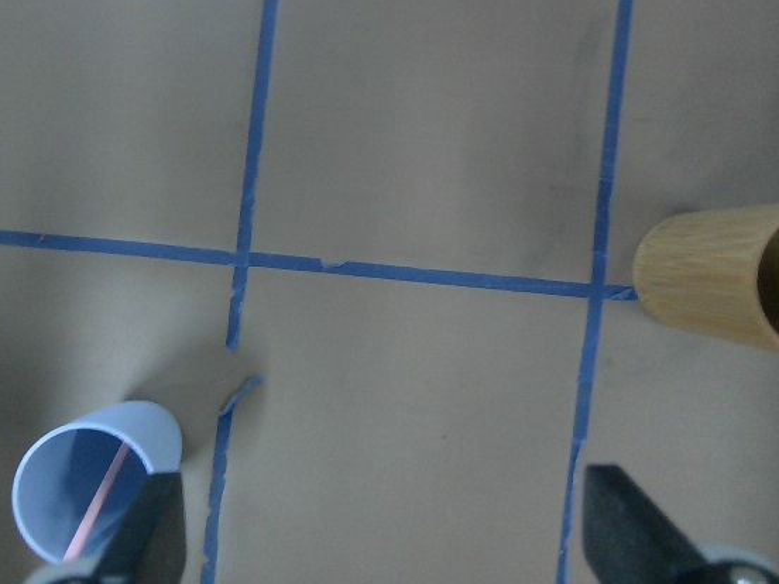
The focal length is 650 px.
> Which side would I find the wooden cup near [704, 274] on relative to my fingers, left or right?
Right, no doubt.
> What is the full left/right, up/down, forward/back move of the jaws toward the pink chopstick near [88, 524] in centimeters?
Go 15.6 cm to the left, 12.7 cm down and 21.6 cm forward.
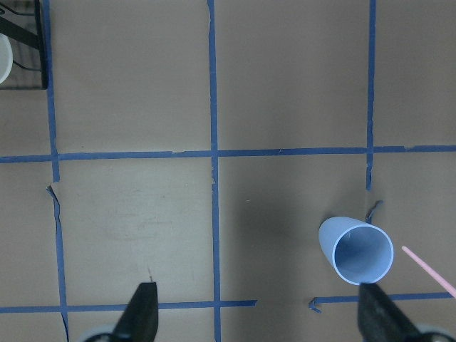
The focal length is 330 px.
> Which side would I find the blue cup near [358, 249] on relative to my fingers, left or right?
Right, no doubt.
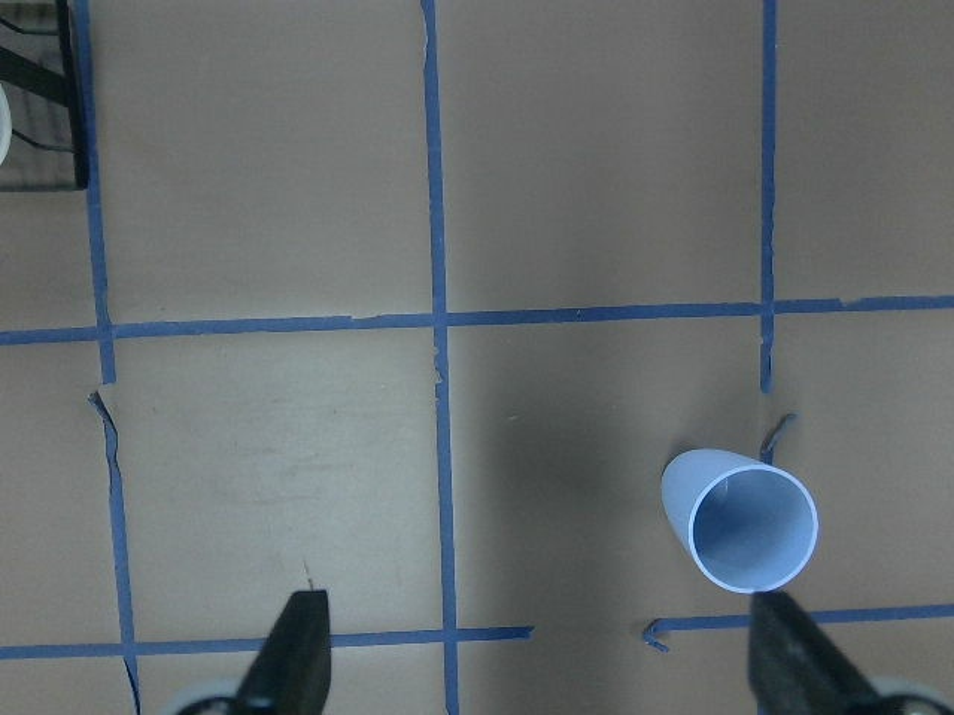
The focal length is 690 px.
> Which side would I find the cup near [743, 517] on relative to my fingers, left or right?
Right, no doubt.
